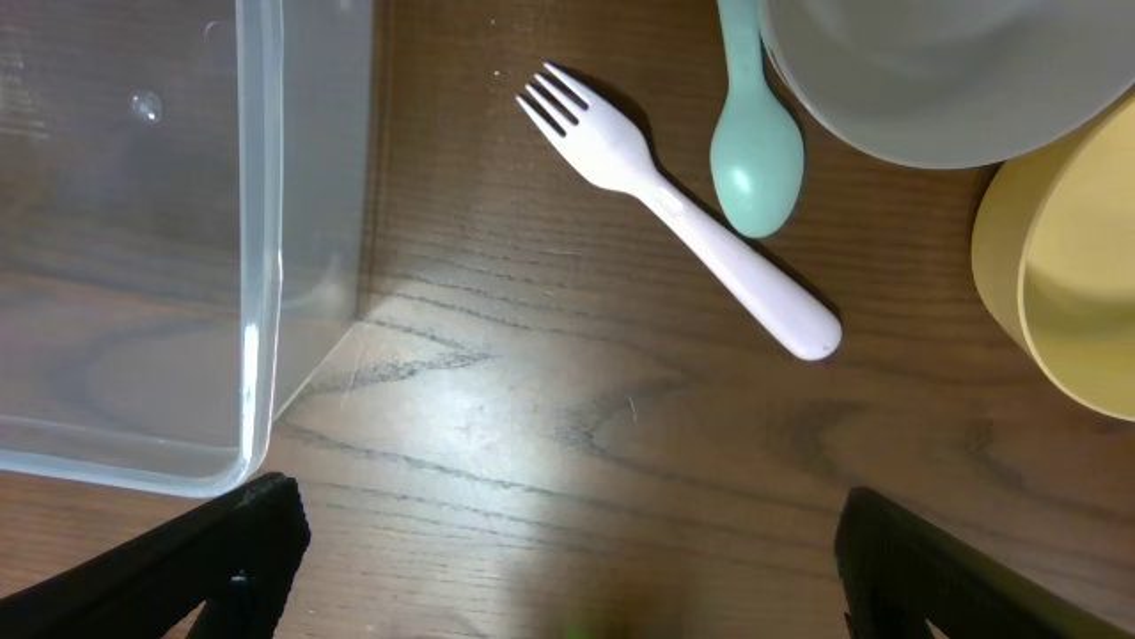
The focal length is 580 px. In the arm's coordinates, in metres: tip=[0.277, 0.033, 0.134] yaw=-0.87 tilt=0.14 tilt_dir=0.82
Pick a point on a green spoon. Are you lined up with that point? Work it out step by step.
Green spoon: at (758, 144)
Spot straight below the gripper: (570, 298)
Offset right in the image ≈ 0.067 m
Offset up in the image ≈ 0.061 m
Image right, in the arm's axes = (cos(yaw), sin(yaw)) = (cos(-0.87), sin(-0.87)) = (0.645, -0.764)
Image up, in the arm's axes = (-sin(yaw), cos(yaw)) = (0.764, 0.645)
Move = offset right × image right + offset up × image up = 0.067 × (0.645, -0.764) + 0.061 × (0.764, 0.645) = (0.090, -0.012) m
New position = tip + move = (0.277, 0.033) + (0.090, -0.012) = (0.367, 0.021) m
Distance to move = √(0.090² + (-0.012)²) = 0.091 m
Lined up (within 0.02 m)? 0.091 ≥ 0.02, so no
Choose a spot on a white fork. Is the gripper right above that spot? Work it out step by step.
White fork: at (600, 142)
Spot straight below the gripper: (570, 298)
Offset right in the image ≈ 0.010 m
Offset up in the image ≈ 0.060 m
Image right, in the arm's axes = (cos(yaw), sin(yaw)) = (cos(-0.87), sin(-0.87)) = (0.645, -0.764)
Image up, in the arm's axes = (-sin(yaw), cos(yaw)) = (0.764, 0.645)
Move = offset right × image right + offset up × image up = 0.010 × (0.645, -0.764) + 0.060 × (0.764, 0.645) = (0.052, 0.031) m
New position = tip + move = (0.277, 0.033) + (0.052, 0.031) = (0.329, 0.064) m
Distance to move = √(0.052² + 0.031²) = 0.061 m
Lined up (within 0.02 m)? 0.061 ≥ 0.02, so no
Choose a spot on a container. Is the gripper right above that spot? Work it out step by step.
Container: at (187, 105)
Spot straight below the gripper: (570, 298)
Offset right in the image ≈ -0.148 m
Offset up in the image ≈ 0.075 m
Image right, in the arm's axes = (cos(yaw), sin(yaw)) = (cos(-0.87), sin(-0.87)) = (0.645, -0.764)
Image up, in the arm's axes = (-sin(yaw), cos(yaw)) = (0.764, 0.645)
Move = offset right × image right + offset up × image up = -0.148 × (0.645, -0.764) + 0.075 × (0.764, 0.645) = (-0.038, 0.161) m
New position = tip + move = (0.277, 0.033) + (-0.038, 0.161) = (0.239, 0.194) m
Distance to move = √((-0.038)² + 0.161²) = 0.165 m
Lined up (within 0.02 m)? 0.165 ≥ 0.02, so no
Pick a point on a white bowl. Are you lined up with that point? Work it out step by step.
White bowl: at (960, 100)
Spot straight below the gripper: (570, 298)
Offset right in the image ≈ 0.131 m
Offset up in the image ≈ 0.076 m
Image right, in the arm's axes = (cos(yaw), sin(yaw)) = (cos(-0.87), sin(-0.87)) = (0.645, -0.764)
Image up, in the arm's axes = (-sin(yaw), cos(yaw)) = (0.764, 0.645)
Move = offset right × image right + offset up × image up = 0.131 × (0.645, -0.764) + 0.076 × (0.764, 0.645) = (0.143, -0.051) m
New position = tip + move = (0.277, 0.033) + (0.143, -0.051) = (0.420, -0.018) m
Distance to move = √(0.143² + (-0.051)²) = 0.152 m
Lined up (within 0.02 m)? 0.152 ≥ 0.02, so no
